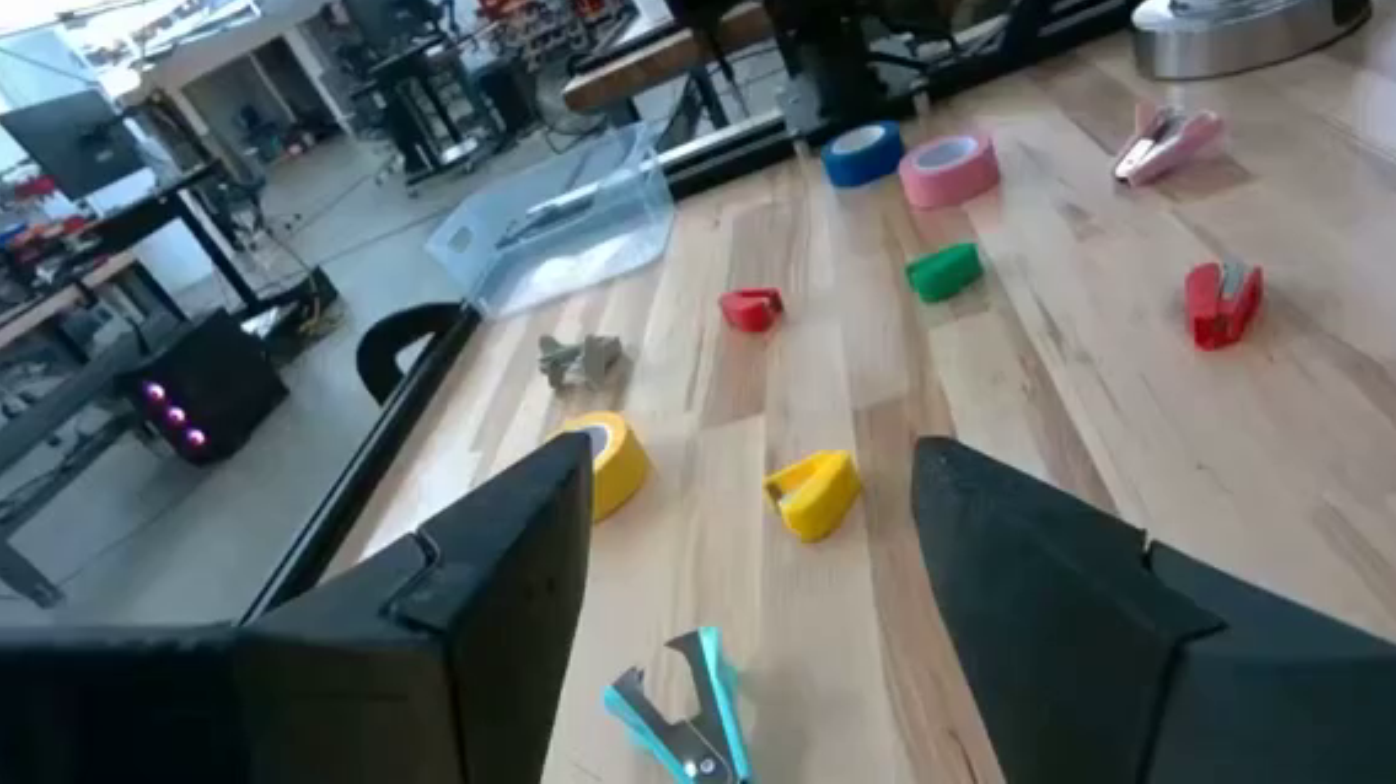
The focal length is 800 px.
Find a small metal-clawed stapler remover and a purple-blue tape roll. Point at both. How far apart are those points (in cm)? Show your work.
Small metal-clawed stapler remover: pixel (696, 745), depth ~ 25.3 cm
Purple-blue tape roll: pixel (861, 156), depth ~ 59.7 cm
Offset in the image plane ~ 30.0 cm
Depth offset = 59.7 - 25.3 = 34.4 cm
Straight-line distance = sqrt(offset in the image plane**2 + depth offset**2) = sqrt(30.0**2 + 34.4**2) = 45.6 cm
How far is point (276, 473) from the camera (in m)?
2.967
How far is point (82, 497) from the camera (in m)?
3.511
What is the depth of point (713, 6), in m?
0.540
